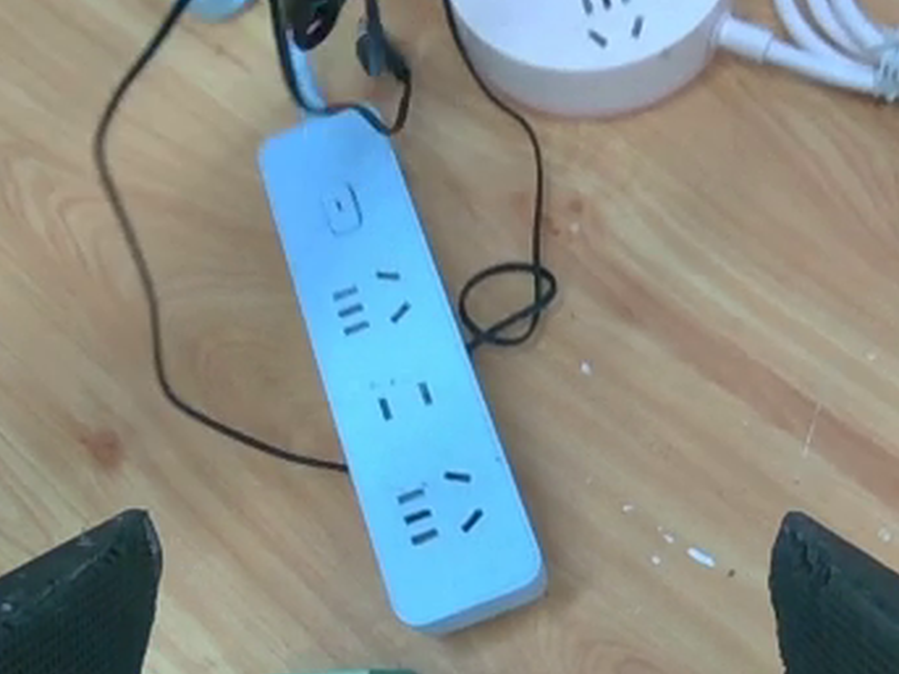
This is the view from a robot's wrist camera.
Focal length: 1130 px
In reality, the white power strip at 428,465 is 0.04 m wide.
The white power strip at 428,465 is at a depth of 0.33 m.
